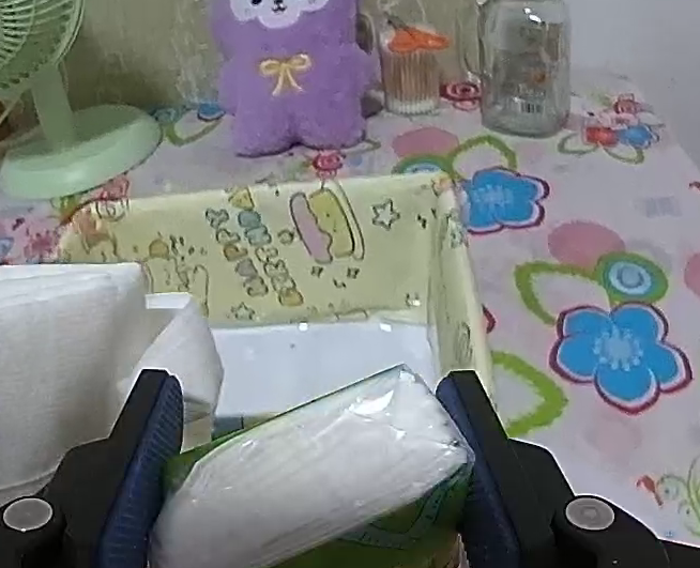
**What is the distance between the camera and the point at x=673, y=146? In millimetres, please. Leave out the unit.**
508

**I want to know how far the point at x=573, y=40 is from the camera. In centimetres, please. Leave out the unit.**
62.7

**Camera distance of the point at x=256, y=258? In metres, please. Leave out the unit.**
0.344

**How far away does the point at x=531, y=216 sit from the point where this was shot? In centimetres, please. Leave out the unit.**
45.2

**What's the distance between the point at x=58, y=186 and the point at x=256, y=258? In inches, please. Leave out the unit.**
12.3

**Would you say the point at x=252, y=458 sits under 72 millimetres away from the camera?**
No

